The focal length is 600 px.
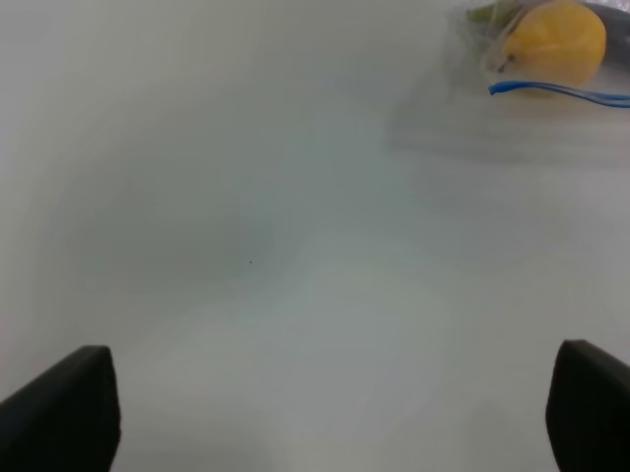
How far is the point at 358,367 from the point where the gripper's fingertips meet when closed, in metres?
0.27

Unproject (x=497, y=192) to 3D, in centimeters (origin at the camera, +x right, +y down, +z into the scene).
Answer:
(14.3, -3.8, 48.4)

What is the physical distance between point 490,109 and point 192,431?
37.4cm

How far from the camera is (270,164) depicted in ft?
1.60

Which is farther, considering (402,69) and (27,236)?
(402,69)

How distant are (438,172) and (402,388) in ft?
0.63

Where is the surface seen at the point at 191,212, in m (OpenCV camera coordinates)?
(-0.098, -0.020, 0.454)

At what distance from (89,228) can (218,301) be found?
11.5cm

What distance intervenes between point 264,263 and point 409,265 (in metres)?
0.11

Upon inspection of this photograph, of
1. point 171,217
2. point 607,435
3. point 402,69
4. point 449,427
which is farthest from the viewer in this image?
point 402,69

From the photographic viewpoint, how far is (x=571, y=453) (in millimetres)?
106

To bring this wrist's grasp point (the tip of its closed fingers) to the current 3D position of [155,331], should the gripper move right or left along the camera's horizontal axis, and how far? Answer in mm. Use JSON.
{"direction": "left", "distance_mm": 112}

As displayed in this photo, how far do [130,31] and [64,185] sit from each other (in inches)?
7.26

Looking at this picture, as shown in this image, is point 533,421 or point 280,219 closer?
point 533,421

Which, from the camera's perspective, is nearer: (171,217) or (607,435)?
(607,435)

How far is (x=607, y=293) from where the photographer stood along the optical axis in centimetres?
43.1

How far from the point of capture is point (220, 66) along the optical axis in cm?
54.8

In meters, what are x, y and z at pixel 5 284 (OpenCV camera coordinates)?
(-0.214, 0.031, 0.410)

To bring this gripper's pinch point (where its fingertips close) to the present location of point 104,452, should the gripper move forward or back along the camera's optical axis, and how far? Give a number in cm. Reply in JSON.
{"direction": "back", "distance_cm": 2.7}

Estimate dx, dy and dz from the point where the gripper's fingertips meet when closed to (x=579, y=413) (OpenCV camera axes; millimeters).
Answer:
(39, -2, -25)

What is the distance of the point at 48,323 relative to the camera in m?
0.40

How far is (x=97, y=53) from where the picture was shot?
544 mm

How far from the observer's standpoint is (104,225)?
442mm

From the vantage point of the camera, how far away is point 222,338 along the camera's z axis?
395 mm

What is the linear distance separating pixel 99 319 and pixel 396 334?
0.20 metres

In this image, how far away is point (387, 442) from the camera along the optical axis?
360 millimetres

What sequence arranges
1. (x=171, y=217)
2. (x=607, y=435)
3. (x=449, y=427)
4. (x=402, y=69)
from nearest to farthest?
(x=607, y=435) → (x=449, y=427) → (x=171, y=217) → (x=402, y=69)
